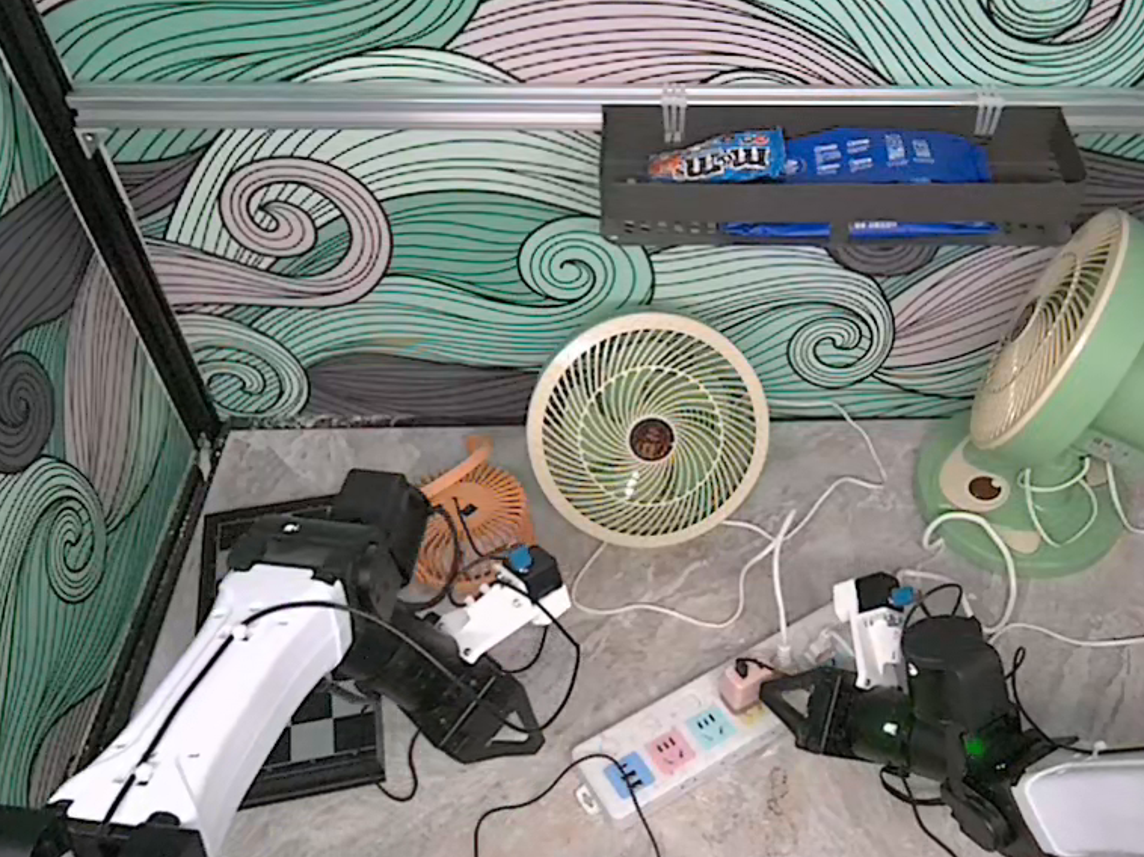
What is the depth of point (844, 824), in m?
0.930
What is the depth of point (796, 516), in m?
1.140
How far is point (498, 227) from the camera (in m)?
1.088
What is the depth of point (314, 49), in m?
0.961
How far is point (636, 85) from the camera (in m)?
0.977
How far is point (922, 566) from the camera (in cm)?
110.7
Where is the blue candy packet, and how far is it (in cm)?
(815, 157), 94.3 cm
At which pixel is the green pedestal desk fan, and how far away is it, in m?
(1090, 370), 0.871 m
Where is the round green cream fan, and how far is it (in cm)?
(645, 429), 103.4 cm
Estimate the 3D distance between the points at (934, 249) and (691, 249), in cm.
24.9
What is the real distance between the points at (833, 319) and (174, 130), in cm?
67.0
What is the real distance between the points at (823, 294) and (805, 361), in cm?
9.1
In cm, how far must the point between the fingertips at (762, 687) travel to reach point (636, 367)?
31.9
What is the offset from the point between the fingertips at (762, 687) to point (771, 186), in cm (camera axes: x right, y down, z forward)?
0.9, -42.7, 1.8
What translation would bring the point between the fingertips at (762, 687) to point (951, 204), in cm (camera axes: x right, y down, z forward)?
15.6, -40.3, -1.1
